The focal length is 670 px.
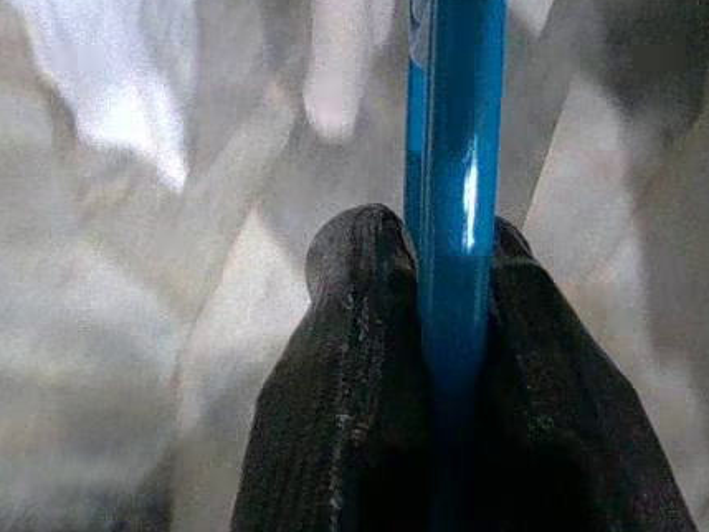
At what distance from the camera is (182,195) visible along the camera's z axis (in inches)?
31.47

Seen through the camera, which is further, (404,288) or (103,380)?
(103,380)

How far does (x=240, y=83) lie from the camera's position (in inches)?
33.19

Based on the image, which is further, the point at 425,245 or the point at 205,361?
the point at 205,361

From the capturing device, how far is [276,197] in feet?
2.628

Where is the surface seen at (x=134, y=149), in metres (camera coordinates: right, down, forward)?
(-0.265, -0.140, 0.808)

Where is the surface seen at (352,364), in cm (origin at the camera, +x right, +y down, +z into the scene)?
(0.0, 0.9, 6.3)

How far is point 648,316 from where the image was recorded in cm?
80.0

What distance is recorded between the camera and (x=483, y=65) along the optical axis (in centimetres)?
6.1

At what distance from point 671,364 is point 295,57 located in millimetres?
596

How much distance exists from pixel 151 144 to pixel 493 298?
77.8 centimetres

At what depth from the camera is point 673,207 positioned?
0.830m

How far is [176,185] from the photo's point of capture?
31.59 inches

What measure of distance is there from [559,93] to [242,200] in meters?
0.430

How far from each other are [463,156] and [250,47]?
85.5 centimetres

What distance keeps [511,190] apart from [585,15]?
28.2cm

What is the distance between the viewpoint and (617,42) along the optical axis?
2.879ft

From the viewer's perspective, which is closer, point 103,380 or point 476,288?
point 476,288

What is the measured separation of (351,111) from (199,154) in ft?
0.697

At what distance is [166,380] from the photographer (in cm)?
74.2

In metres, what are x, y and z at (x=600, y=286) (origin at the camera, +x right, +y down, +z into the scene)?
(0.295, 0.025, 0.801)
